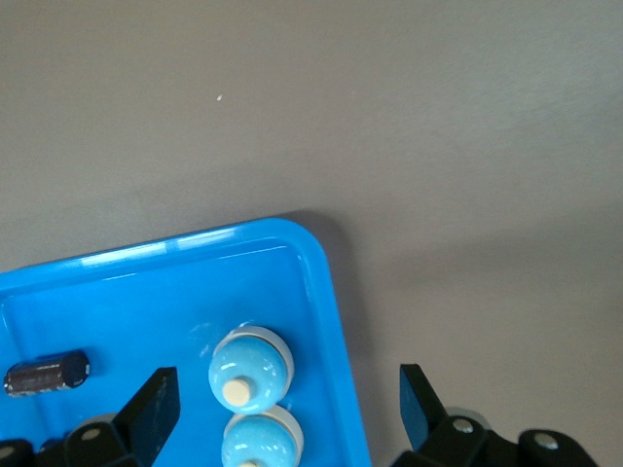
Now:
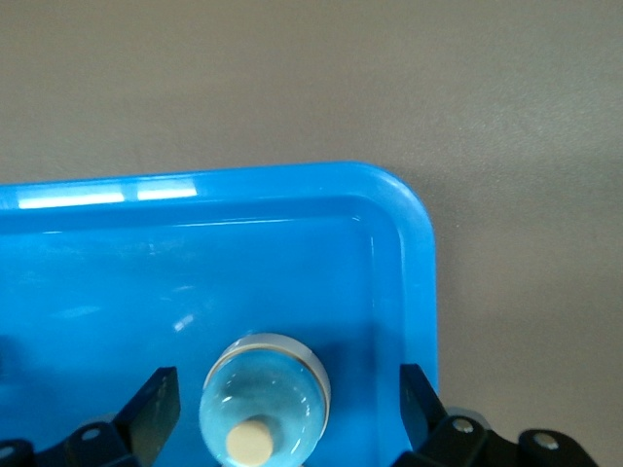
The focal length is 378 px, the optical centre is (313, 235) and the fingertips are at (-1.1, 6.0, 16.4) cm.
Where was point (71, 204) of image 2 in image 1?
[115, 262]
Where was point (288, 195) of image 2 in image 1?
[239, 242]
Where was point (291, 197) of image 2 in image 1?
[241, 243]
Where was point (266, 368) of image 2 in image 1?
[245, 348]
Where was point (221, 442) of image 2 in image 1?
[220, 391]
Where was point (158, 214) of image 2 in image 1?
[169, 261]
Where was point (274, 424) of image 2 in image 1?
[250, 380]
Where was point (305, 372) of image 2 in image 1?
[269, 347]
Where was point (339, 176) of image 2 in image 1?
[264, 228]
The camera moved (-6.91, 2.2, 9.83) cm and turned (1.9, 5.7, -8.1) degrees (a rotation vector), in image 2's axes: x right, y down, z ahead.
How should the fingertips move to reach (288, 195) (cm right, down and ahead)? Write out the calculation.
Same point in image 1: (239, 242)
Lens distortion: small
Without the rotation = (239, 242) rotated by (-1.9, -5.7, 8.1) degrees = (198, 241)
Disparity in x = 198 - 288 = -90 px
Pixels from centre = 198 - 313 = -115 px
Depth = (focal length · move right - pixels from centre · move ahead) / disparity = (378 · (-6.91) - (-115) · 9.83) / (-90) = (-2611.98 - (-1130.45)) / (-90) = -1481.53 / (-90) = 16.5 cm
Right of the camera = (x - centre x) · depth / focal length = (288 - 313) · 16.5 / 378 = -1.1 cm
Down from the camera = (y - centre y) · depth / focal length = (195 - 235) · 16.5 / 378 = -1.7 cm
From the fingertips = (right, down, depth) - fingertips = (-1.1, -1.7, 16.5) - (-1.1, 6.0, 16.4) = (0.0, -7.7, 0.1) cm
Would closing now pinch that exact spot? no
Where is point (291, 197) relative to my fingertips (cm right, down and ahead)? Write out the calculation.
Same point in image 1: (241, 243)
Lens distortion: small
Without the rotation = (241, 243) rotated by (-1.9, -5.7, 8.1) degrees = (200, 243)
Disparity in x = 200 - 291 = -91 px
Pixels from centre = 200 - 313 = -113 px
Depth = (focal length · move right - pixels from centre · move ahead) / disparity = (378 · (-6.91) - (-113) · 9.83) / (-91) = (-2611.98 - (-1110.79)) / (-91) = -1501.19 / (-91) = 16.5 cm
Right of the camera = (x - centre x) · depth / focal length = (291 - 313) · 16.5 / 378 = -1.0 cm
Down from the camera = (y - centre y) · depth / focal length = (197 - 235) · 16.5 / 378 = -1.7 cm
From the fingertips = (right, down, depth) - fingertips = (-1.0, -1.7, 16.5) - (-1.1, 6.0, 16.4) = (0.1, -7.7, 0.1) cm
Would closing now pinch that exact spot? no
